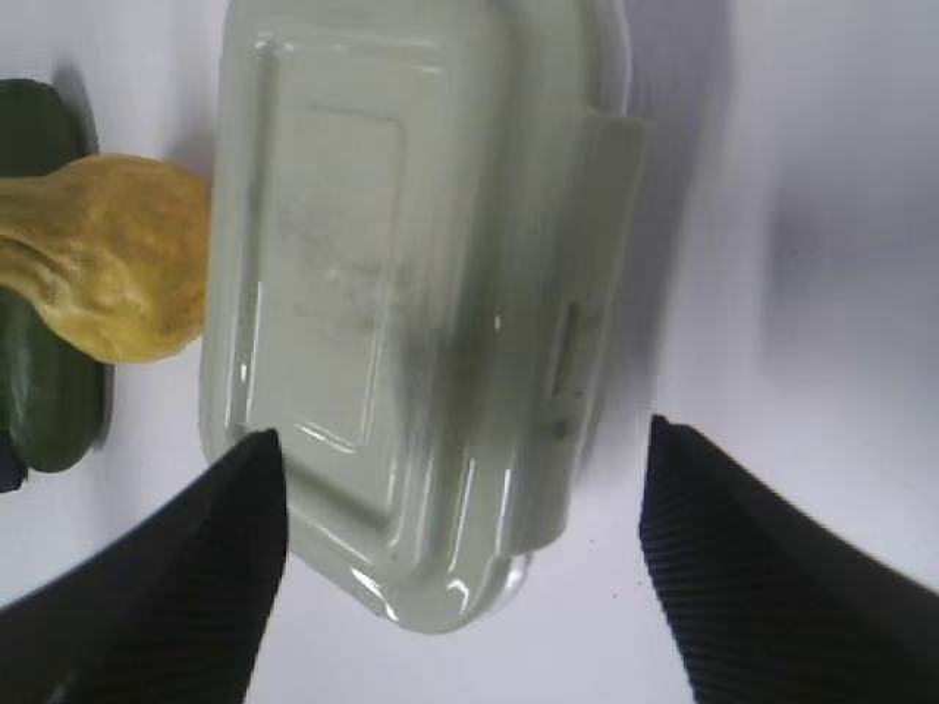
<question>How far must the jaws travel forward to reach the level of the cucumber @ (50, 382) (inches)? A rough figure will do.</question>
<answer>7 in</answer>
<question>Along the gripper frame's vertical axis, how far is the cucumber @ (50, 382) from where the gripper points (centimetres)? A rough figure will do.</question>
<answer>down by 8 cm</answer>
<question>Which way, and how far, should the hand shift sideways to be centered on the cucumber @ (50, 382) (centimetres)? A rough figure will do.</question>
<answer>left by 18 cm</answer>
